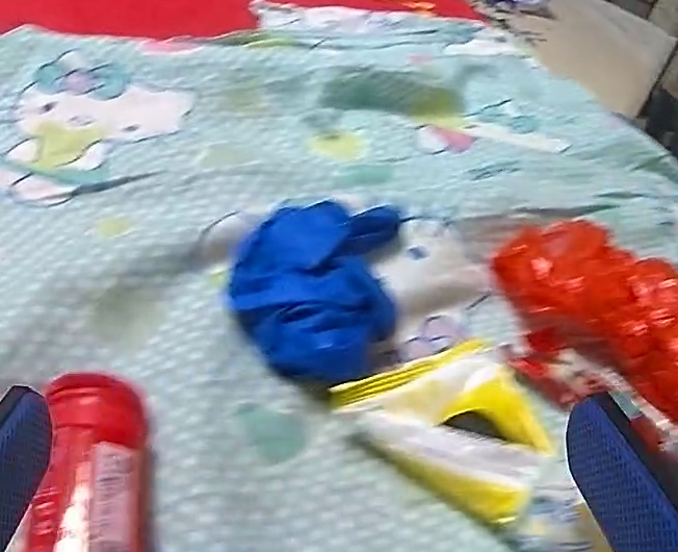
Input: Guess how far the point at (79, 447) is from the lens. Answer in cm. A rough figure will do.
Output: 16 centimeters
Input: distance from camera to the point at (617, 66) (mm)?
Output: 1082 millimeters
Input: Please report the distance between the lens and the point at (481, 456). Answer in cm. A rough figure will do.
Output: 20 centimeters
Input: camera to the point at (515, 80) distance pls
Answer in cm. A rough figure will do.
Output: 45 centimeters
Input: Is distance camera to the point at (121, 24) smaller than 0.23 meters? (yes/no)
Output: no
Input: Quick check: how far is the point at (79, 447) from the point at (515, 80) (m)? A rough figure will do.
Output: 0.40 meters
